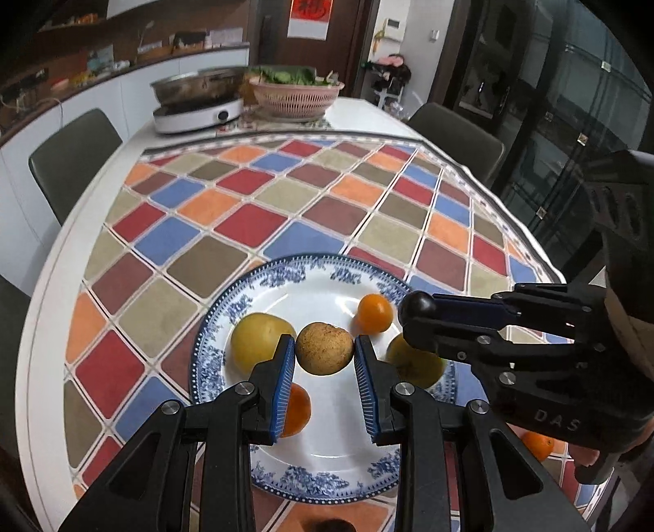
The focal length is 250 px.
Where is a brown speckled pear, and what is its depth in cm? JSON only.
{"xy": [324, 348], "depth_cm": 11.0}
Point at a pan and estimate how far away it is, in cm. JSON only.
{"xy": [198, 87], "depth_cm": 38.4}
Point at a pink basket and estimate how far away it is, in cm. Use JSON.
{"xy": [296, 96], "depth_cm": 45.8}
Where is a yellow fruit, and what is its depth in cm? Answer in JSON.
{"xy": [256, 339], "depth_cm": 15.3}
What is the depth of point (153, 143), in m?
0.430
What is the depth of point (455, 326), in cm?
10.9
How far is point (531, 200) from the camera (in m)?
0.969
